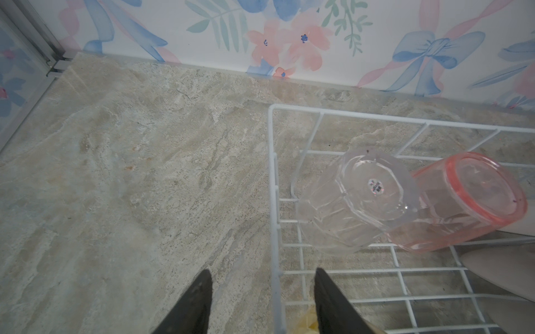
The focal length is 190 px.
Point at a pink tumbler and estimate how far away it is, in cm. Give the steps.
Position in the image: (472, 197)
Edges: (437, 161), (465, 240)
Apparent size = √((465 − 437)² + (240 − 161)²) = 84 px
True size ≈ 7.4 cm
Depth = focal length × true size / apparent size = 190 × 7.4 / 84 = 16.7 cm
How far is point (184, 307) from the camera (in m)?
0.068
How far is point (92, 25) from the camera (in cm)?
31.3
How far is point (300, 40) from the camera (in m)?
0.327
